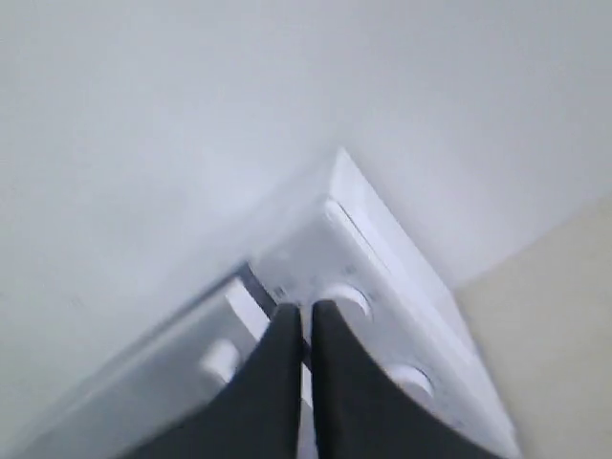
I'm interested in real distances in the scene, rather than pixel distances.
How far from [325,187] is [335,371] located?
310 millimetres

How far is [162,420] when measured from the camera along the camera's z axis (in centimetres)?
36.1

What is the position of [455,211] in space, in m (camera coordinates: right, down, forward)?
(0.208, 0.003, 0.650)

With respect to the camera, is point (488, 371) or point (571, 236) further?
point (571, 236)

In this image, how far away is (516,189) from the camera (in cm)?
63.3

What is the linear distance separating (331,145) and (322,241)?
31.1cm

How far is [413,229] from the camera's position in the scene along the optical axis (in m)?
0.662

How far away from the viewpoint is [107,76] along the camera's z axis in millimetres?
634

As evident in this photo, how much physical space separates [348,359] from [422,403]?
0.308 meters

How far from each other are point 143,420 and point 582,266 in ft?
1.566

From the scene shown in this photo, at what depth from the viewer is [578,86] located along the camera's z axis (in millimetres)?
589

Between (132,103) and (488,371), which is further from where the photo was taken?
(132,103)

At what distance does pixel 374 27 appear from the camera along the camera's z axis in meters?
0.589

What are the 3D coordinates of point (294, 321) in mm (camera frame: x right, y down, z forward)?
(-2, 24, 103)

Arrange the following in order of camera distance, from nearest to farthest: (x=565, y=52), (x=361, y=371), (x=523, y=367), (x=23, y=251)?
(x=361, y=371) < (x=523, y=367) < (x=565, y=52) < (x=23, y=251)

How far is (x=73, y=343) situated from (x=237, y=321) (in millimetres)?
570

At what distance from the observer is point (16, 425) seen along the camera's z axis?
2.682 feet

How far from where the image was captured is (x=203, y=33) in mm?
606

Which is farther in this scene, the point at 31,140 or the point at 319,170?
the point at 31,140

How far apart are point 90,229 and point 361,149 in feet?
1.370

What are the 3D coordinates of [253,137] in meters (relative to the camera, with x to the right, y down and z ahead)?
(-0.069, -0.099, 0.643)

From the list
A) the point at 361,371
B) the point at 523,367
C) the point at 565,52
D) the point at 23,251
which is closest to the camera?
the point at 361,371

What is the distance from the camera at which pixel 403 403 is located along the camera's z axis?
74 mm
